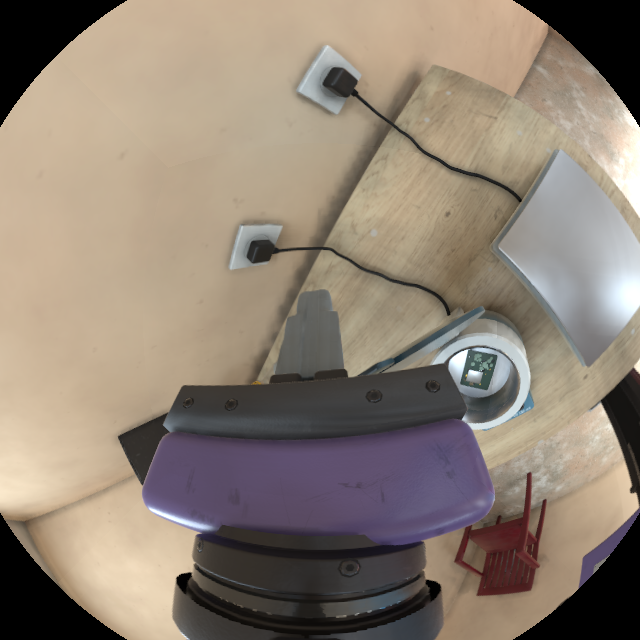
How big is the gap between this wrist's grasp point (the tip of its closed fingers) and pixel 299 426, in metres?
0.10

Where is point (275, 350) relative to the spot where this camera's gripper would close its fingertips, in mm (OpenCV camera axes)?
(-131, 99, 507)

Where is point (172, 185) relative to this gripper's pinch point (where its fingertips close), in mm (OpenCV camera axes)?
(-164, -143, 29)

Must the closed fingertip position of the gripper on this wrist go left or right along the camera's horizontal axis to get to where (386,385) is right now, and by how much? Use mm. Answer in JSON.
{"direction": "right", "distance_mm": 21}

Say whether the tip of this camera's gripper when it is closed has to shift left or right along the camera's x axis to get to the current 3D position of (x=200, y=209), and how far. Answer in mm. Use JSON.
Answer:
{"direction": "left", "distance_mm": 150}

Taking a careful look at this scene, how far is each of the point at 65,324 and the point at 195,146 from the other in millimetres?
283

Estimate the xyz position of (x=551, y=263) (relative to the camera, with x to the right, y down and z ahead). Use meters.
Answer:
(0.261, -0.064, 0.151)

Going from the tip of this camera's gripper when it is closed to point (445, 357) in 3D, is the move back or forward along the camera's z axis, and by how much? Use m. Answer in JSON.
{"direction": "forward", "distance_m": 0.101}

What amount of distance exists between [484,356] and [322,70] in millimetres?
442

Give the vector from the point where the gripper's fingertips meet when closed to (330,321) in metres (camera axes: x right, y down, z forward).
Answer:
(0.007, 0.009, -0.042)

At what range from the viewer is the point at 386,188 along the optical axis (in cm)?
33.1

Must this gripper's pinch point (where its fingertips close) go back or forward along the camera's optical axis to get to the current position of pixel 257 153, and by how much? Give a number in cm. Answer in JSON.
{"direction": "forward", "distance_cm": 7.2}

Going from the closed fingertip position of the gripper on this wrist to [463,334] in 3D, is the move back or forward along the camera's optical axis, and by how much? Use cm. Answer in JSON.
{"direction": "forward", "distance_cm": 8.5}

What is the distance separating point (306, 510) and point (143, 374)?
491 millimetres

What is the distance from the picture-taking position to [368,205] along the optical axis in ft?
1.19

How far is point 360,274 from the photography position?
0.42m

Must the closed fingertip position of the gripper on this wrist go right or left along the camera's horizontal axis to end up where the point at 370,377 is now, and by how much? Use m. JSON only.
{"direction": "right", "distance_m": 0.017}

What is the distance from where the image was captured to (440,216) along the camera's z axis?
293 millimetres

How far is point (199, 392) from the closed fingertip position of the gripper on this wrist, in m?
0.10

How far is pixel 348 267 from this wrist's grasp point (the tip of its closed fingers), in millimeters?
296
